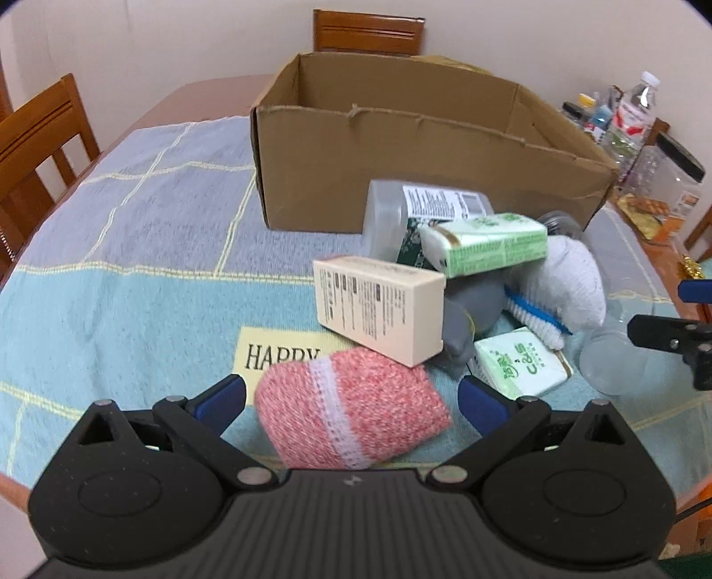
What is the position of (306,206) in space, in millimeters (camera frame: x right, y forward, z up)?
(-34, 238, 69)

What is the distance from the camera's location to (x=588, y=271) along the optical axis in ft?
0.49

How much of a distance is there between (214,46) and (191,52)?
10.1 centimetres

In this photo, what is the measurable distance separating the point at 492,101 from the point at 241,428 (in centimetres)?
44.0

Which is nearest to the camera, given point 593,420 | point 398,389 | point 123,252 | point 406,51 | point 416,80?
point 593,420

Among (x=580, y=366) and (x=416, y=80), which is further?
(x=416, y=80)

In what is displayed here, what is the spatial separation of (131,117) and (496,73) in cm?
153.4

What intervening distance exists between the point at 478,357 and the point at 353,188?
13.9 centimetres

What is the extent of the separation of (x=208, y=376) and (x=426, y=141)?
197mm

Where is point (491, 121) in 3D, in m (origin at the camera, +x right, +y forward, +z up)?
(0.182, 0.365, 0.235)

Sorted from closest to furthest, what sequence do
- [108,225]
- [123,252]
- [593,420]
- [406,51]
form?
[593,420]
[123,252]
[108,225]
[406,51]

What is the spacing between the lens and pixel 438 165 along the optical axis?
20.2 centimetres

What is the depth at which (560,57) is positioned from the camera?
860 millimetres

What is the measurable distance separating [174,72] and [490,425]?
146.4cm

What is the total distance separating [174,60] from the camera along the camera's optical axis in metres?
0.90

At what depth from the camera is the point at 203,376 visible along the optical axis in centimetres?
18.1

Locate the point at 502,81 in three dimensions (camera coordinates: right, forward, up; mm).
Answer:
(187, 319, 273)

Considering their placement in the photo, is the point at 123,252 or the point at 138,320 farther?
the point at 123,252

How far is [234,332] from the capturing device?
0.20 metres

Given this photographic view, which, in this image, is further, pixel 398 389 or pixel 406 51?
pixel 406 51

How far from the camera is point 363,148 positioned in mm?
196

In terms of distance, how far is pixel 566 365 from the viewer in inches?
7.03

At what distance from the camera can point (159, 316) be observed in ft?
0.66
